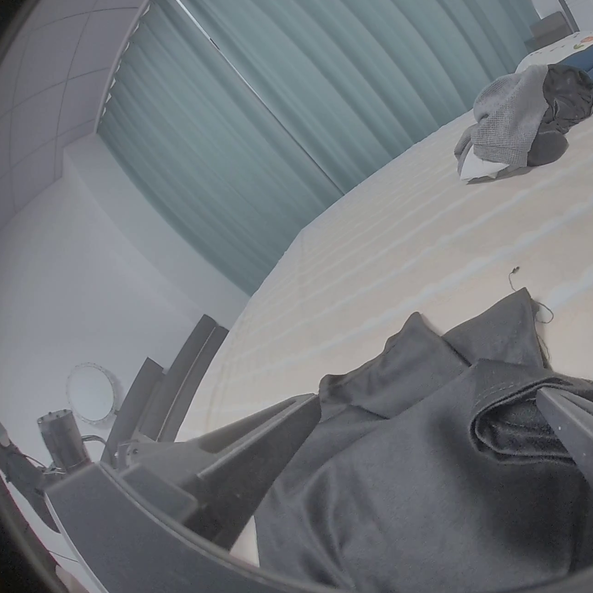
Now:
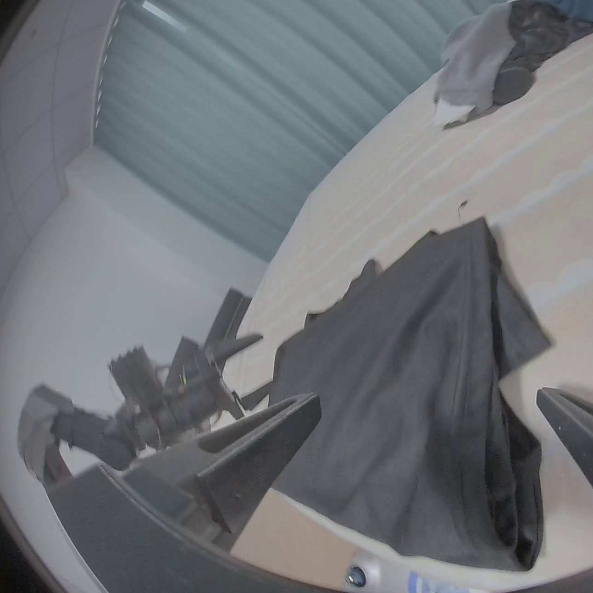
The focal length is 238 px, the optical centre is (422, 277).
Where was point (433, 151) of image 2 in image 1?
[459, 205]
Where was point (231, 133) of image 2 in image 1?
[231, 155]
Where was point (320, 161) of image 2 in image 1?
[316, 198]
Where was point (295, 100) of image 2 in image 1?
[300, 133]
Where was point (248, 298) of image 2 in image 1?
[224, 330]
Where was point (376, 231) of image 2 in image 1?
[397, 285]
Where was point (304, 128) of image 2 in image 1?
[305, 162]
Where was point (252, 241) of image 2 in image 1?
[235, 268]
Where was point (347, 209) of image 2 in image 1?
[353, 253]
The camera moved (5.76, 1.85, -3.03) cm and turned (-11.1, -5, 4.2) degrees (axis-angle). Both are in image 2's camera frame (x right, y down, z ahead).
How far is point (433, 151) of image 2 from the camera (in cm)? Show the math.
In image 1: (459, 205)
Lens distortion: too large to triangulate
Depth by eye ≈ 34.4 cm
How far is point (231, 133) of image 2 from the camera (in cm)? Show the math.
In image 1: (231, 155)
Lens distortion: too large to triangulate
Depth by eye ≈ 125.6 cm
